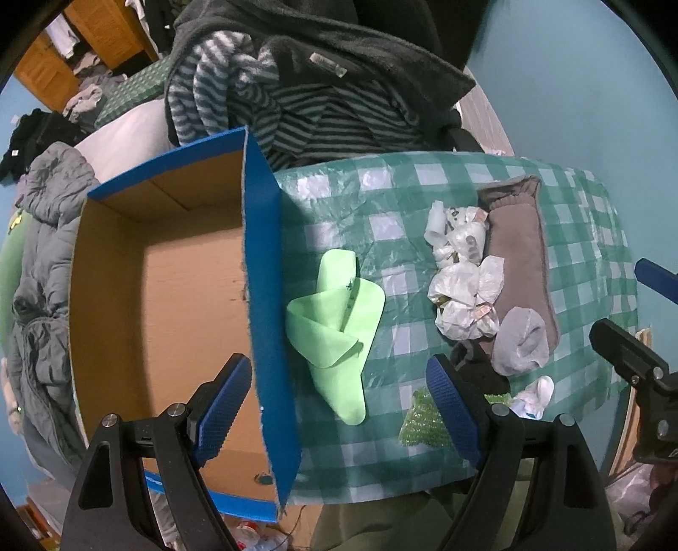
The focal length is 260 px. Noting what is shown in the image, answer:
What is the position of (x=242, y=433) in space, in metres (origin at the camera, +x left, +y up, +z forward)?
(0.106, -0.165, 0.241)

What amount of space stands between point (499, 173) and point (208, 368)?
0.433 meters

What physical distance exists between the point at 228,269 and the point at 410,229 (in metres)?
0.203

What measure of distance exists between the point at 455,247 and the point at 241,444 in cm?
30.7

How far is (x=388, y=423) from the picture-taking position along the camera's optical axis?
0.781 feet

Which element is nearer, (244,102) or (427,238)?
(427,238)

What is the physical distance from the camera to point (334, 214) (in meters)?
0.274

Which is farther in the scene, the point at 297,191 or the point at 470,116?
the point at 470,116

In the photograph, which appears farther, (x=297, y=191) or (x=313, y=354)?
(x=297, y=191)

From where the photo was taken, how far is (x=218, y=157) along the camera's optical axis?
198 millimetres

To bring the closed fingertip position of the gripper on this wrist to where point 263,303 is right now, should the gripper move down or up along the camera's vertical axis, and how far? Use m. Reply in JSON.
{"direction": "up", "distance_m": 0.022}

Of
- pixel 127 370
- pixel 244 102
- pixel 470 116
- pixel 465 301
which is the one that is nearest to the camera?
pixel 465 301

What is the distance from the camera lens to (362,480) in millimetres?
228

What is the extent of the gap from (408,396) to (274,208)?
0.764 feet

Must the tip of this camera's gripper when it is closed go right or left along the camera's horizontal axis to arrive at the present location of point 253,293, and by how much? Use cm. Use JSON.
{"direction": "left", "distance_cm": 5.4}

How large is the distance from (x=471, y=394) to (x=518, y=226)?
0.673 feet

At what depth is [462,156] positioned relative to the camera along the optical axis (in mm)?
284

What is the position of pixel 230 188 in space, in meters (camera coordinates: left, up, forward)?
(0.120, 0.108, 0.259)

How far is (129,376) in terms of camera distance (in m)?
0.236

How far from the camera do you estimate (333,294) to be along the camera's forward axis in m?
0.243

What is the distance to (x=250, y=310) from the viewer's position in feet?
0.491

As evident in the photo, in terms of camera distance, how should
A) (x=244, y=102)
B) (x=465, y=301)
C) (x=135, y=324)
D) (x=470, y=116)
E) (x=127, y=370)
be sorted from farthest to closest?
(x=470, y=116), (x=244, y=102), (x=135, y=324), (x=127, y=370), (x=465, y=301)

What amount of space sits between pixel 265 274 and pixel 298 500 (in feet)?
0.863

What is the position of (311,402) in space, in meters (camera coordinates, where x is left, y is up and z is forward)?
(0.027, -0.119, 0.245)

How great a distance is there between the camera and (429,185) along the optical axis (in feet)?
0.902

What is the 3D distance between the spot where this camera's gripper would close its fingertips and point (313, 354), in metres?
0.106

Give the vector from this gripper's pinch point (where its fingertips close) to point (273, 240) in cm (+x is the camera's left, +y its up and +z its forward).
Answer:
(5.9, 7.6, 10.0)
